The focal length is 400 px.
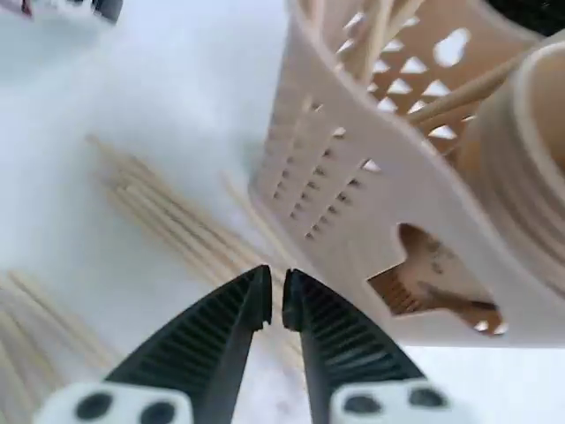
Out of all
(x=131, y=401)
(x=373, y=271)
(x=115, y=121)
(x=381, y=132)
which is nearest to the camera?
(x=131, y=401)

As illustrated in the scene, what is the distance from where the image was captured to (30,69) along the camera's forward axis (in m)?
0.269

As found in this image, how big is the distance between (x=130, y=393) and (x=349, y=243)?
139 millimetres

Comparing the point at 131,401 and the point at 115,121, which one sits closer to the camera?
the point at 131,401

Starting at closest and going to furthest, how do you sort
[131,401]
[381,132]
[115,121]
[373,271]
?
[131,401] → [381,132] → [373,271] → [115,121]

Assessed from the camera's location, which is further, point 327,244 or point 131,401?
point 327,244

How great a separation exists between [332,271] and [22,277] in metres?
0.173

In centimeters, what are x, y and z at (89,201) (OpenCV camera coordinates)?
(-12.3, -0.6, 24.4)

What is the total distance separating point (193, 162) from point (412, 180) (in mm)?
178

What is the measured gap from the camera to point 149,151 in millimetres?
266

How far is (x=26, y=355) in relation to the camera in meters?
0.208

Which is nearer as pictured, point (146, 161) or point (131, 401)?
point (131, 401)

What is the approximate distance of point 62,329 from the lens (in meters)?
0.216

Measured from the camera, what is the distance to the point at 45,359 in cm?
20.9

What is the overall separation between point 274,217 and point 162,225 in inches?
2.77

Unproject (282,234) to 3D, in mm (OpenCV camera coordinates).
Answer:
(-6, 15, 264)

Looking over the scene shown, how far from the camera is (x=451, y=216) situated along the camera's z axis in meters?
0.126

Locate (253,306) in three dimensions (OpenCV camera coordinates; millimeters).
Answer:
(-11, 29, 120)

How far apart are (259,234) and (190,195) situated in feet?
0.171

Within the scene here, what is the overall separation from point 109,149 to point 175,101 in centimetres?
5.9

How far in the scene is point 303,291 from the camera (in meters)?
0.120

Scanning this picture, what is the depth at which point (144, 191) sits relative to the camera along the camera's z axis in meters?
0.253

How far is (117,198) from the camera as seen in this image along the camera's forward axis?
0.815 ft
